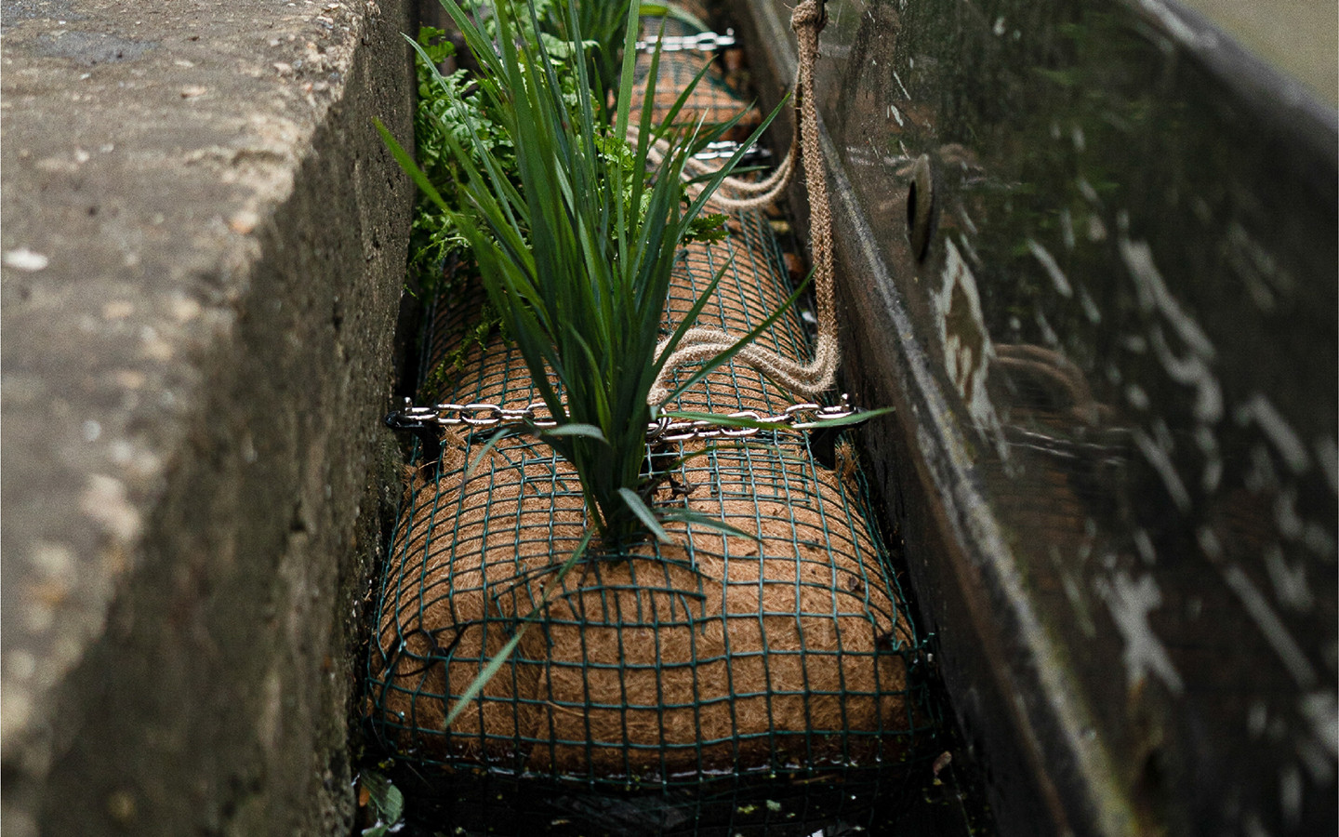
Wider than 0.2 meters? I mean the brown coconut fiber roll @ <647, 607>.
Yes.
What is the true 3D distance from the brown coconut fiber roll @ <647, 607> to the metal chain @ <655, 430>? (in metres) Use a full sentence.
The Euclidean distance from the brown coconut fiber roll @ <647, 607> to the metal chain @ <655, 430> measures 0.132 meters.
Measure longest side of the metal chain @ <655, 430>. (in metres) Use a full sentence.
The object referred to as the metal chain @ <655, 430> is roughly 0.318 meters long.
